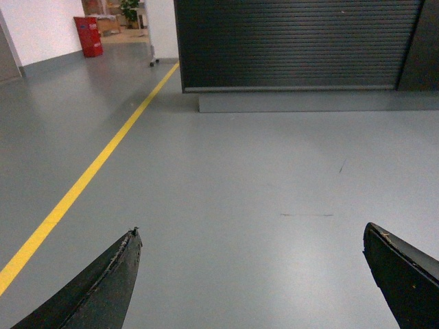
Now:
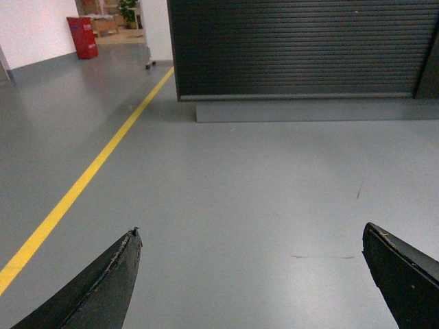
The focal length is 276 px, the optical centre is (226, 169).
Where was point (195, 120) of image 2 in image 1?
[198, 111]
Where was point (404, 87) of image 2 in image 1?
[387, 80]
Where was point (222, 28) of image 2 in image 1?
[224, 26]
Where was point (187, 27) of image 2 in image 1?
[193, 25]
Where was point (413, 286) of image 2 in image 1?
on the gripper
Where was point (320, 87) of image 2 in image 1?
[313, 80]
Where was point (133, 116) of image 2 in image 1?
[140, 109]
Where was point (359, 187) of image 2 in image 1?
[344, 164]
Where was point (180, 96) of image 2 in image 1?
[184, 88]
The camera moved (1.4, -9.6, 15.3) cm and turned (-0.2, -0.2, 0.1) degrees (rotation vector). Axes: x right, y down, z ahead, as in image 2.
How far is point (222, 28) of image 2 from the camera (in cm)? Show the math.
Match in image 1: (224, 26)
Lens distortion: small
With the camera's turn undone = (224, 26) rotated by (0.2, 0.2, -0.1) degrees = (225, 25)
Shift in x = 225 − 222 = 3 px, too small to triangulate
Estimated depth ≈ 136.2 cm
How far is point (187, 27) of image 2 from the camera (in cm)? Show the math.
Match in image 1: (193, 25)
Lens distortion: small
With the camera's turn undone = (193, 25) rotated by (0.2, 0.2, -0.1) degrees = (194, 24)
Shift in x = 194 − 187 = 7 px, too small to triangulate
Estimated depth ≈ 136.3 cm
